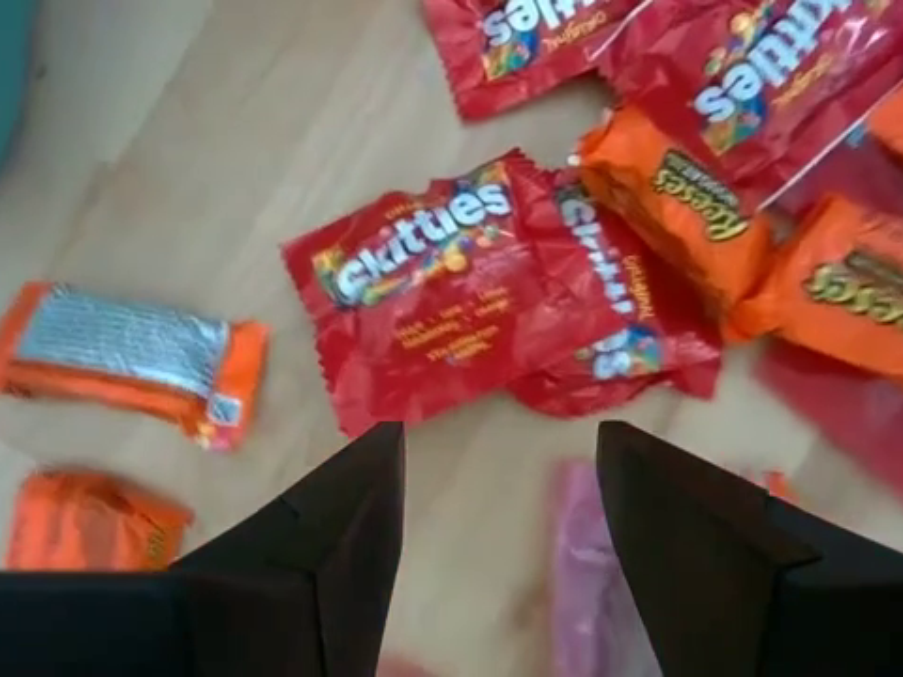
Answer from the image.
- What are the camera-frame x, y, z coordinates of the red candy packet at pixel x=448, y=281, in centimeters? The axes are x right, y up, z backward.
= (0.1, 1.8, -17.2)
